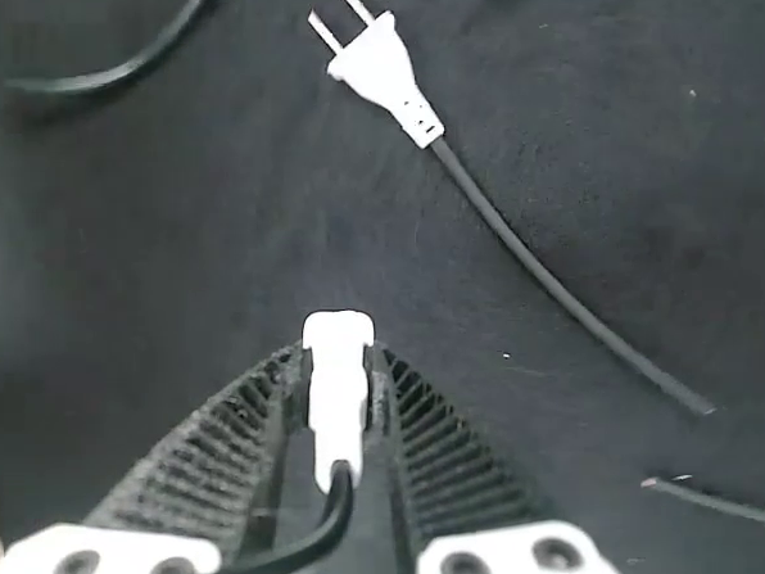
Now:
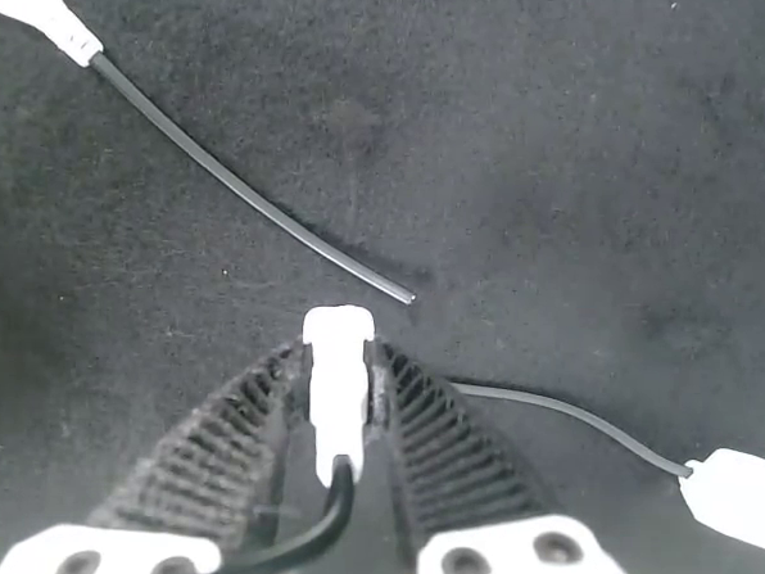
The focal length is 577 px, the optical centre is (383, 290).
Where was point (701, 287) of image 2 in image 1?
out of view
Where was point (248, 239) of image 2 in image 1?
[538, 327]
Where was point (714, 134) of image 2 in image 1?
out of view
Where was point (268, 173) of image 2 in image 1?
[574, 266]
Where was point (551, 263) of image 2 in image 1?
out of view
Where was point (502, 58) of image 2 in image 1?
out of view
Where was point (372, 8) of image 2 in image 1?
[723, 117]
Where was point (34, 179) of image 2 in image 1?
[342, 241]
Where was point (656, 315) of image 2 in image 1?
out of view
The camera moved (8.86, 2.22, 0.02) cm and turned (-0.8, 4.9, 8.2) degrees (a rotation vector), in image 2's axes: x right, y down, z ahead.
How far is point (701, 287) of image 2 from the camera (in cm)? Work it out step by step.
Same point in image 1: out of view, so can't triangulate
Depth by eye ≈ 22.6 cm
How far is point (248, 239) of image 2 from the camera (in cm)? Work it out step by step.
Same point in image 1: (538, 327)
Lens distortion: small
Corrected for the turn = (538, 327) rotated by (0.8, -4.9, -8.2) degrees = (489, 300)
Parallax in x = 489 - 248 = 241 px
Pixels from centre = 489 - 383 = 106 px
Depth = (focal length * move right - pixels from centre * move ahead) / parallax = (577 * 8.86 - 106 * 0.02) / 241 = (5112.22 - 2.12) / 241 = 5110.1 / 241 = 21.2 cm
